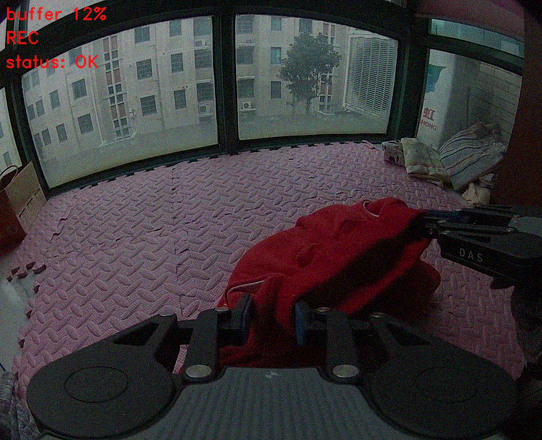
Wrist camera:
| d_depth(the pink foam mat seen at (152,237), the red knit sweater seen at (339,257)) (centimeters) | 22.4 |
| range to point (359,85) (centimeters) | 68.1 |
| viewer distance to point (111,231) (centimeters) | 38.8 |
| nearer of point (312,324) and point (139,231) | point (312,324) |
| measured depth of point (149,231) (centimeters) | 38.8 |
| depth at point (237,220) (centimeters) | 41.0 |
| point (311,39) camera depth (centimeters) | 54.2 |
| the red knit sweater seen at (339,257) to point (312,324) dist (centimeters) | 6.5 |
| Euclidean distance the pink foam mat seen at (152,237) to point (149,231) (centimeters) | 1.8 |
